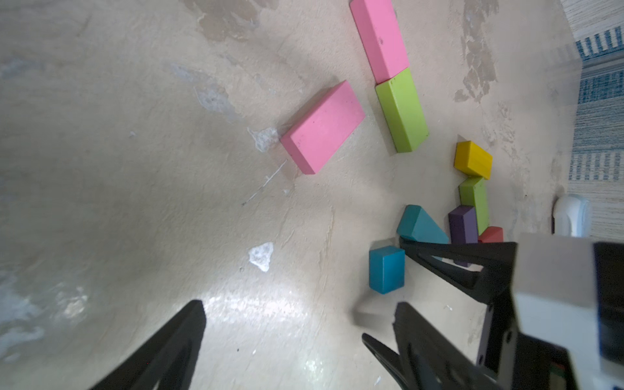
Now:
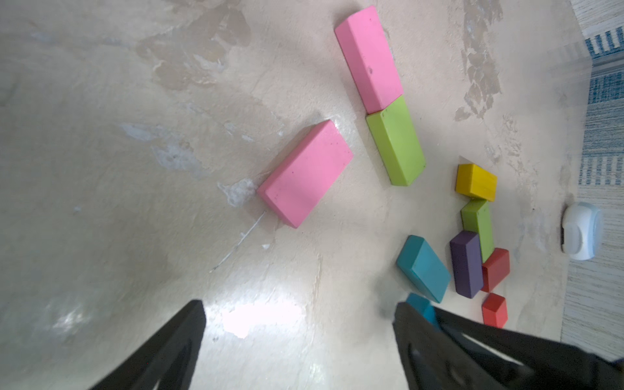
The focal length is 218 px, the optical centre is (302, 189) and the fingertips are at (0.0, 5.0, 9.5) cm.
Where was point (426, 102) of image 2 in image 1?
[428, 81]
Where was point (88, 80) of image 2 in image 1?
[145, 23]
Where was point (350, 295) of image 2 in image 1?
[358, 248]
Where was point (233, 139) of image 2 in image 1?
[261, 91]
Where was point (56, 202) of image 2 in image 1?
[116, 125]
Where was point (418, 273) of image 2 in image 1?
[417, 239]
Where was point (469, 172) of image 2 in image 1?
[467, 148]
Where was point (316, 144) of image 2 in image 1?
[333, 100]
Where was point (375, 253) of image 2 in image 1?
[381, 214]
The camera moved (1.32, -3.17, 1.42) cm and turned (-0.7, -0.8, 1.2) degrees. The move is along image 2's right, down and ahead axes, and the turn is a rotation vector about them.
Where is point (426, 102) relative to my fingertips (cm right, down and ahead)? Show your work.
In image 1: (428, 81)
Lens distortion: small
Without the rotation = (428, 81) rotated by (0.7, 0.8, -1.2) degrees = (431, 74)
Disparity in y = 74 - 102 = -28 px
Pixels from centre = 74 - 189 = -115 px
Depth = (focal length · move down - pixels from centre · move ahead) / disparity = (218 · (-3.17) - (-115) · 1.42) / (-28) = (-691.06 - (-163.3)) / (-28) = -527.76 / (-28) = 18.8 cm
Right of the camera ≈ 10.7 cm
Down from the camera ≈ -7.1 cm
From the fingertips = (right, down, depth) - fingertips = (10.7, -7.1, 18.8) - (0.0, 5.0, 9.5) = (10.7, -12.1, 9.3) cm
Between the fingers? no
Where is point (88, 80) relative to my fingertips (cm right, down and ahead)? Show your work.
In image 1: (145, 23)
Lens distortion: small
Without the rotation = (145, 23) rotated by (0.7, 0.8, -1.2) degrees = (145, 24)
Disparity in x = 145 - 88 = 57 px
Pixels from centre = 145 - 302 = -157 px
Depth = (focal length · move right - pixels from centre · move ahead) / disparity = (218 · 1.32 - (-157) · 1.42) / 57 = (287.76 - (-222.94)) / 57 = 510.7 / 57 = 9.0 cm
Right of the camera ≈ -8.8 cm
Down from the camera ≈ -4.2 cm
From the fingertips = (right, down, depth) - fingertips = (-8.8, -4.2, 9.0) - (0.0, 5.0, 9.5) = (-8.8, -9.2, -0.5) cm
Between the fingers? no
